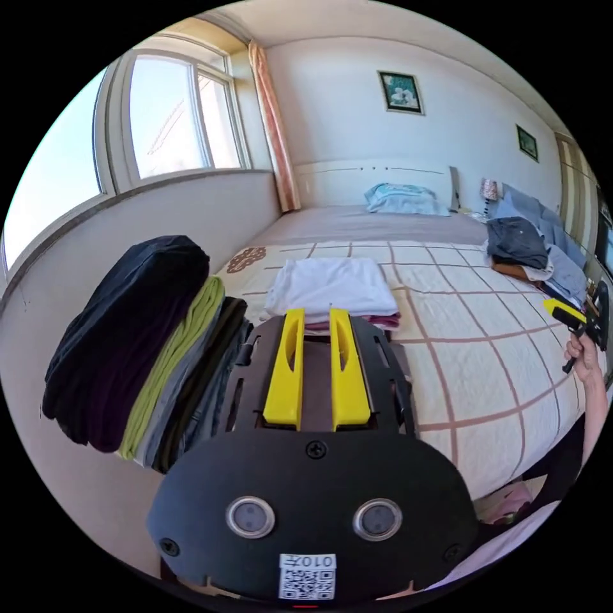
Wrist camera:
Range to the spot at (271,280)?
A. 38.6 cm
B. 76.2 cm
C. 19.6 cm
B. 76.2 cm
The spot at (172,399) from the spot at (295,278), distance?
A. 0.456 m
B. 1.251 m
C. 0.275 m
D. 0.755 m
A. 0.456 m
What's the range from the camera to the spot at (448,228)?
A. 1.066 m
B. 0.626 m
A. 1.066 m
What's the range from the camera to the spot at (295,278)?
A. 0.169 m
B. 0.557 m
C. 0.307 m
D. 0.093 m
B. 0.557 m
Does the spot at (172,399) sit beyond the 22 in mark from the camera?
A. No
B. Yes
A. No
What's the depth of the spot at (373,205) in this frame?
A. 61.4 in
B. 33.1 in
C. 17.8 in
A. 61.4 in
